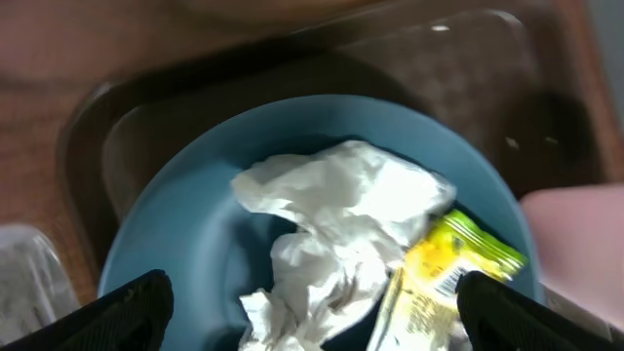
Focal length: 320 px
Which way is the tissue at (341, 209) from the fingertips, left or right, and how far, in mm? right: 14
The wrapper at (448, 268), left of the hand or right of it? right
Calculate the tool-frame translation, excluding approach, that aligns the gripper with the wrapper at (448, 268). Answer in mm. right: 69 / down: 41
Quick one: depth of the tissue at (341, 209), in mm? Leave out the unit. 148
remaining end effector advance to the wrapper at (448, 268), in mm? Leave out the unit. 53
